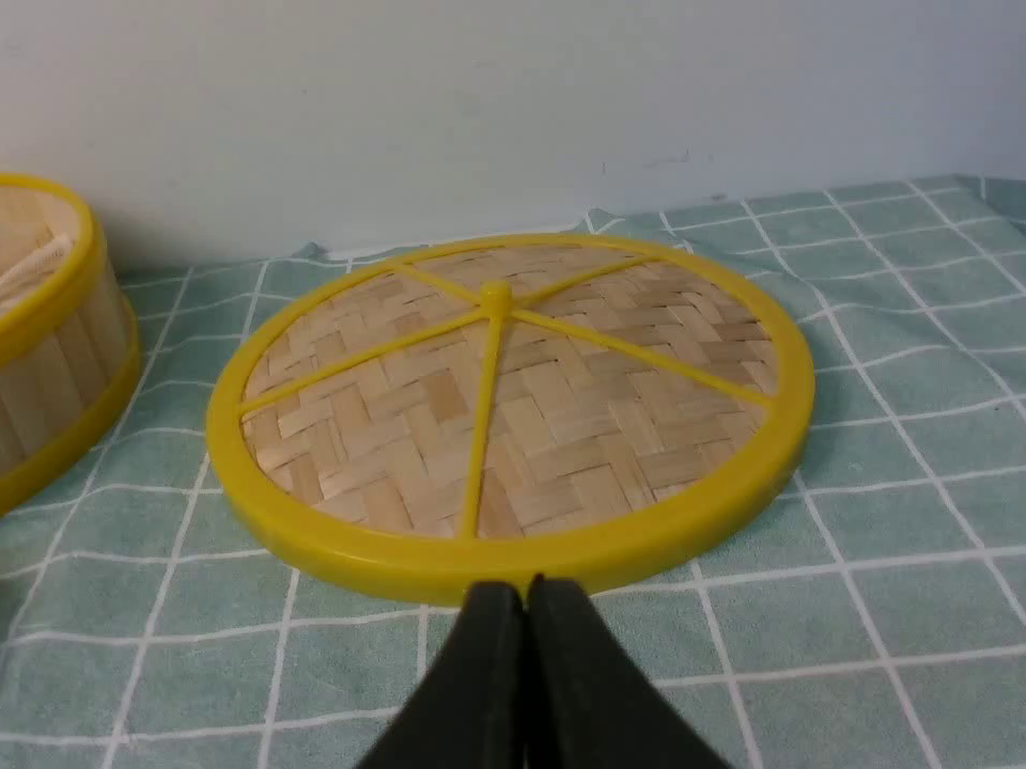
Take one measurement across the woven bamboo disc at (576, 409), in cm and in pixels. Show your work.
Actual size ≈ 24.1 cm
Edges: (211, 447), (811, 386)
Size in pixels = √((811 - 211)² + (447 - 386)²) = 603 px
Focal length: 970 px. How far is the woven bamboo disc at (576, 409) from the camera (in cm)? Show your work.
Distance = focal length × actual size / size in pixels = 970 × 24.1 / 603 = 38.8 cm
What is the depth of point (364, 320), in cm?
45.7
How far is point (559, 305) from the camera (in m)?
0.440
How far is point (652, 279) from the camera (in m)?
0.464
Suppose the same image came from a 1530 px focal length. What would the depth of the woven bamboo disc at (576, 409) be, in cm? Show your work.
Distance = focal length × actual size / size in pixels = 1530 × 24.1 / 603 = 61.1 cm
